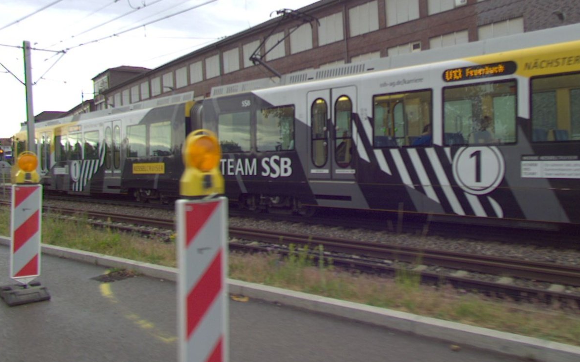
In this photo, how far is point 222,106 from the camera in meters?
14.2

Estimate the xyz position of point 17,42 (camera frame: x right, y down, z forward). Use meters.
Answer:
(-12.81, -6.37, 23.86)

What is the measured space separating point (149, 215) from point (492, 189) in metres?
9.56

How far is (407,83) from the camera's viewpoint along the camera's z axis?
994cm

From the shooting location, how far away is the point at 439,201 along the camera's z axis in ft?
31.4

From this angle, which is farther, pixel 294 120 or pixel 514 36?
pixel 294 120

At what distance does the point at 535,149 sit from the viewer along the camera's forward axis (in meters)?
8.15

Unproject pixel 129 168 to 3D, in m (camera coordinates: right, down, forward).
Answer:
(-5.90, -0.49, 18.55)

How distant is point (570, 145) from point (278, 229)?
5.86 metres

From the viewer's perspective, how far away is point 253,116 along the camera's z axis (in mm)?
16136

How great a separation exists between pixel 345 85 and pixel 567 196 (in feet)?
17.1

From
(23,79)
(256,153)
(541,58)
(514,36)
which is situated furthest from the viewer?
(23,79)

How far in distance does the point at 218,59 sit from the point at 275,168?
4953 centimetres

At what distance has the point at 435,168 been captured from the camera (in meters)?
9.48

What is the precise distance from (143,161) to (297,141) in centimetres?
613

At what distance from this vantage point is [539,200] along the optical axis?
820 centimetres

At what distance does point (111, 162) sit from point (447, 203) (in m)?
14.3

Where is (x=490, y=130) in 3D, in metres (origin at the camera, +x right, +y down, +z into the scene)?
(4.44, -1.07, 10.47)

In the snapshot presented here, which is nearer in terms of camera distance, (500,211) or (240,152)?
(500,211)

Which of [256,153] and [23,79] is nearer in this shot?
[256,153]

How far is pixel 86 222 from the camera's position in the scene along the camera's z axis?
10497 mm

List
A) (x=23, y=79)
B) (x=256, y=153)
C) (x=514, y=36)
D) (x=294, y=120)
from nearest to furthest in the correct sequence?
(x=514, y=36)
(x=294, y=120)
(x=256, y=153)
(x=23, y=79)

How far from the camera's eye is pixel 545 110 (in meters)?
9.00
